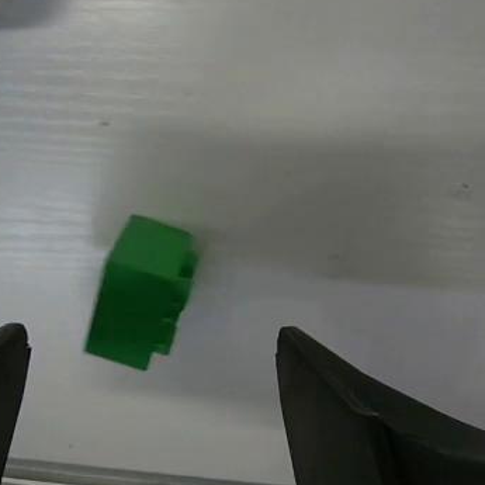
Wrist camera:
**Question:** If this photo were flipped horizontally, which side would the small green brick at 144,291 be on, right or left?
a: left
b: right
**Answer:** b

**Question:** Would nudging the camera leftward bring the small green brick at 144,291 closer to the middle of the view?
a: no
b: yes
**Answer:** b

